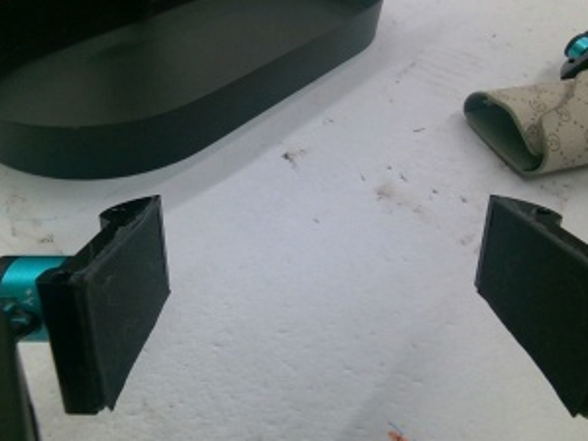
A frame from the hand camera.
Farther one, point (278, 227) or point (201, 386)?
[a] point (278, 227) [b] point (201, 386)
a
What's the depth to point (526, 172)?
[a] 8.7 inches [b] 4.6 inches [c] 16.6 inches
a
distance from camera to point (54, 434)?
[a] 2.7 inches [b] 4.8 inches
b
